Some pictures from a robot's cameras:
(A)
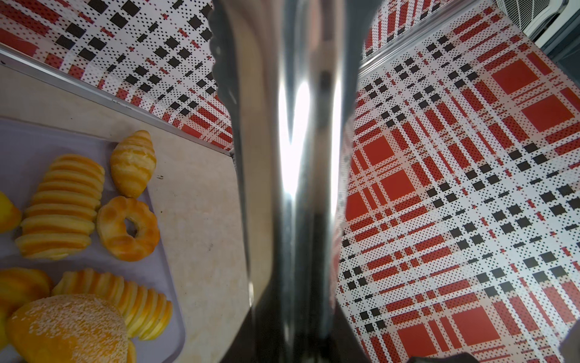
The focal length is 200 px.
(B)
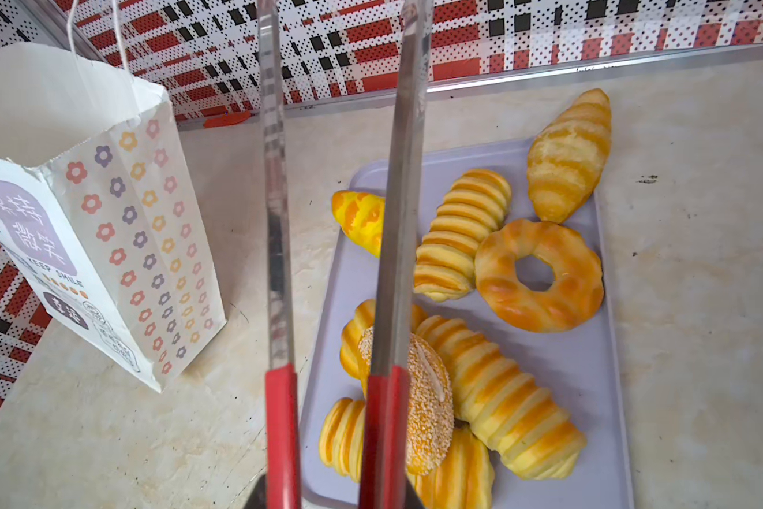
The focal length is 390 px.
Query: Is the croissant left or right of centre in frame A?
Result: left
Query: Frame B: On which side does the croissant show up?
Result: right
